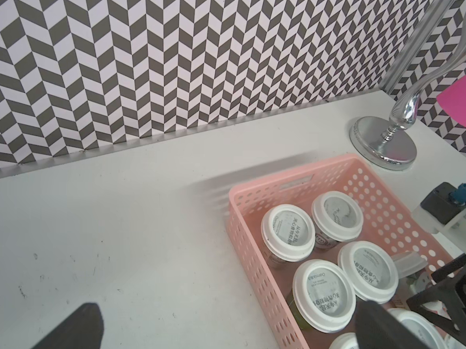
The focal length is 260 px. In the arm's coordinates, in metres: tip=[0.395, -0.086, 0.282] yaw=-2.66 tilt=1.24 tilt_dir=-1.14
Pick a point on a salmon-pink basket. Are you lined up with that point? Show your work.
Salmon-pink basket: pixel (256, 264)
Going straight down, the gripper lands: below the image
Offset right in the image ~ 0.083 m
Offset up in the image ~ 0.110 m
Image right, in the arm's axes = (cos(yaw), sin(yaw)) = (cos(-2.66), sin(-2.66)) = (-0.886, -0.463)
Image up, in the arm's axes = (-sin(yaw), cos(yaw)) = (0.463, -0.886)
Move = offset right * image right + offset up * image up = 0.083 * (-0.886, -0.463) + 0.110 * (0.463, -0.886) = (-0.023, -0.136) m
Goal = tip + move = (0.395, -0.086) + (-0.023, -0.136) = (0.372, -0.222) m
Length of the move = sqrt((-0.023)**2 + (-0.136)**2) = 0.138 m
Lined up (within 0.02 m)? 0.138 >= 0.02, so no
